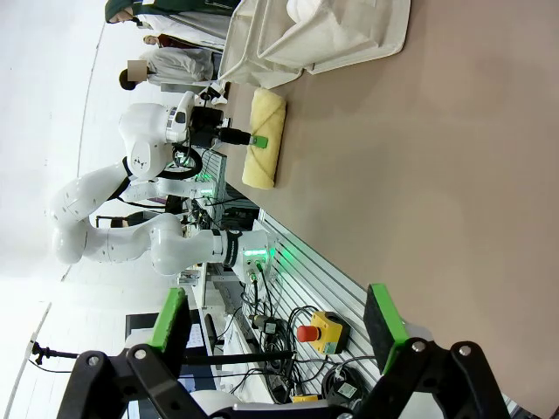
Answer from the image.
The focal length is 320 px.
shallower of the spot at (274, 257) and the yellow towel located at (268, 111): the yellow towel located at (268, 111)
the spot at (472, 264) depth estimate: 265 mm
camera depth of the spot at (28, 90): 3947 mm
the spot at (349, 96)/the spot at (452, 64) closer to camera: the spot at (452, 64)
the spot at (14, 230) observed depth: 4199 mm
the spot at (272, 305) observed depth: 1035 mm
